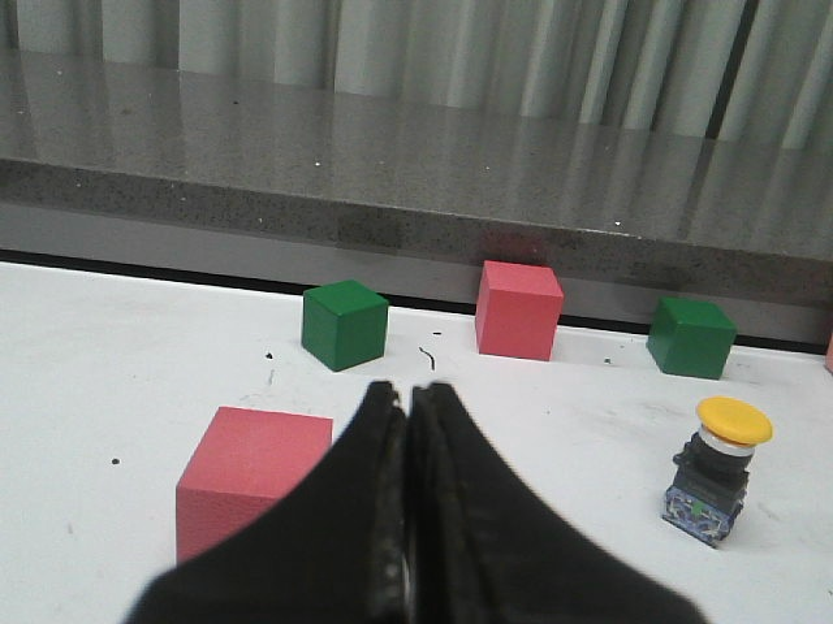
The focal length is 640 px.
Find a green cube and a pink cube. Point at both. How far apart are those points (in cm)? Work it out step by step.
Green cube: pixel (345, 315), depth ≈ 46.1 cm
Pink cube: pixel (522, 298), depth ≈ 50.4 cm
Gap in the image plane ≈ 13.6 cm
Depth gap = 50.4 - 46.1 = 4.3 cm
Total distance = √(gap in the image plane² + depth gap²) = √(13.6² + 4.3²) = 14.3 cm
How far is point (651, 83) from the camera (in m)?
1.120
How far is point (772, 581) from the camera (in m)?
0.342
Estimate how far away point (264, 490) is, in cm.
27.7
